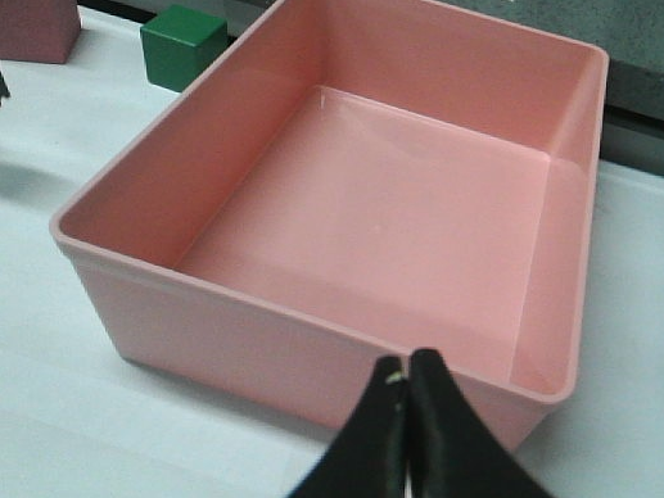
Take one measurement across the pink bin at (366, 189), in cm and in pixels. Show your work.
Actual size ≈ 23.7 cm
Edges: (133, 143), (584, 270)
Size in pixels = sqrt((584 - 133)^2 + (270 - 143)^2) = 469 px
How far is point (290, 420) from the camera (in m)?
0.34
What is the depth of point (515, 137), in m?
0.54
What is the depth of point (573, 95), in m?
0.50
